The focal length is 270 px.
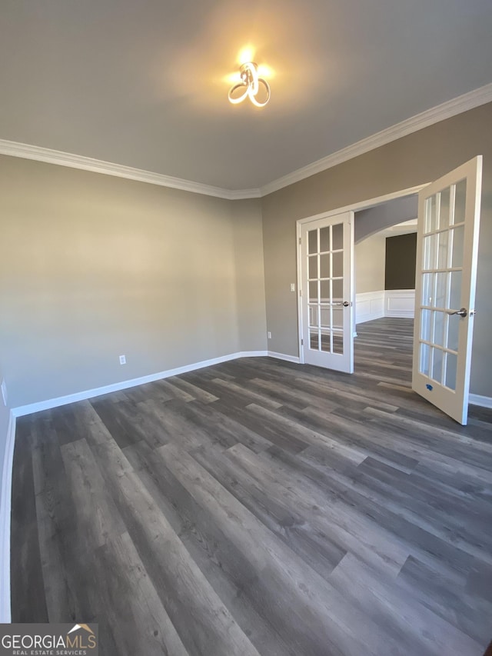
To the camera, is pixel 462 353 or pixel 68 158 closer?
pixel 462 353

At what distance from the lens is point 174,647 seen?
0.96 meters

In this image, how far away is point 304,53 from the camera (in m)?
1.83

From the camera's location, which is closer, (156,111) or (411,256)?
(156,111)

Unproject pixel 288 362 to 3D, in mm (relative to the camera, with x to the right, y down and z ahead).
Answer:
(695, 564, 4371)

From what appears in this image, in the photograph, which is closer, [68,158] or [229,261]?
[68,158]

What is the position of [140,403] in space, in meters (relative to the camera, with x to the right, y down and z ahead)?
(-1.21, 0.86, 3.07)

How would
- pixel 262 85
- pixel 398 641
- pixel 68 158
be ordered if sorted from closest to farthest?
pixel 398 641 → pixel 262 85 → pixel 68 158

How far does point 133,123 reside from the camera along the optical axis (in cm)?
249

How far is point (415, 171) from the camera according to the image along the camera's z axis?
2752 mm

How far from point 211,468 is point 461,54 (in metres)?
3.46

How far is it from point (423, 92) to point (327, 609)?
3554mm

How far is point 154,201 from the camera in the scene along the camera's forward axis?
144 inches

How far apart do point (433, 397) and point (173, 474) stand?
8.23ft

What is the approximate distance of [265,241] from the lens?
178 inches

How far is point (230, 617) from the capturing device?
105 centimetres

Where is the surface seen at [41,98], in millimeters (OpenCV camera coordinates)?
(-1620, -1811, 2121)

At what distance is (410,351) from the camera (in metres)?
4.59

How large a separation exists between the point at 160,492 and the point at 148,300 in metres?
2.57

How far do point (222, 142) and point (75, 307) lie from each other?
2494mm

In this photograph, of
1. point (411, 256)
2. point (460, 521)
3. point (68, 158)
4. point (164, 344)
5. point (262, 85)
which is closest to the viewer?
point (460, 521)

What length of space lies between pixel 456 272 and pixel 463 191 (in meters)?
0.70

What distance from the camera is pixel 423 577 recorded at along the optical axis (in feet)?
3.81
